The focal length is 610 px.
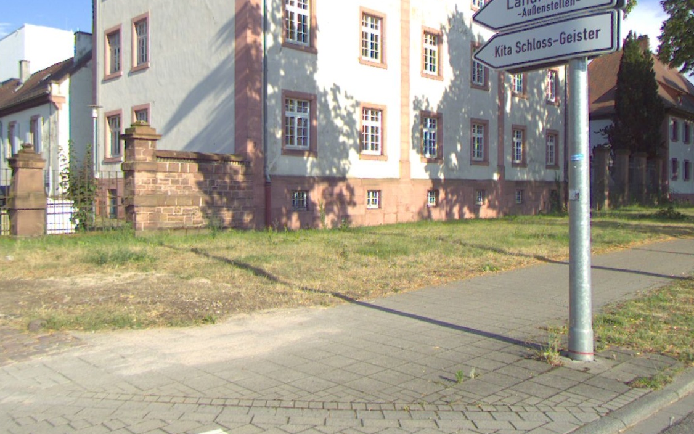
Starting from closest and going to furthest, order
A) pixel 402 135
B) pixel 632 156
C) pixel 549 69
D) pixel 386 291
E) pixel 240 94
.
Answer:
pixel 386 291
pixel 240 94
pixel 402 135
pixel 549 69
pixel 632 156

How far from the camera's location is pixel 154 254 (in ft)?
37.4

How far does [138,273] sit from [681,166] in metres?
50.2

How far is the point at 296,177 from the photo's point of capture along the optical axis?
19499mm

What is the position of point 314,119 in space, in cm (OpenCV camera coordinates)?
(-112, -311, 2016)

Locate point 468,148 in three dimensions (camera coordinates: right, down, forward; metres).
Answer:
(5.26, -2.89, 27.30)

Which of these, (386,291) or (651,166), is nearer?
(386,291)

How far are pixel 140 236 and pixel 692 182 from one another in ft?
165

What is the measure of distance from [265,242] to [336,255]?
97.4 inches

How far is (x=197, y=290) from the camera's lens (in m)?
8.44

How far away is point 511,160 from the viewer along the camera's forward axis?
30.1 m

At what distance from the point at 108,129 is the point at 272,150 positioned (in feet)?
31.1

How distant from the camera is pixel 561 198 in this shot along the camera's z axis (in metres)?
34.1

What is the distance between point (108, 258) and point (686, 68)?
760 inches

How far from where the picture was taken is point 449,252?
41.7 ft

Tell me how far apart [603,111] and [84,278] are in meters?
49.1

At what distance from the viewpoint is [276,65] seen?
18.8 meters

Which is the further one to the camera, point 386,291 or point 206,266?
point 206,266

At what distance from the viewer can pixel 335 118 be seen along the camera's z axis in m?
20.9

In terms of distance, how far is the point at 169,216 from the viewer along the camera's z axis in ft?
52.3

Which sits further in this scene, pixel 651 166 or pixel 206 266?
pixel 651 166

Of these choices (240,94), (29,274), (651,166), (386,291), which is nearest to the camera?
(386,291)

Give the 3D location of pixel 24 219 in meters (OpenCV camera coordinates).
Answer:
(-7.25, 0.07, 13.14)
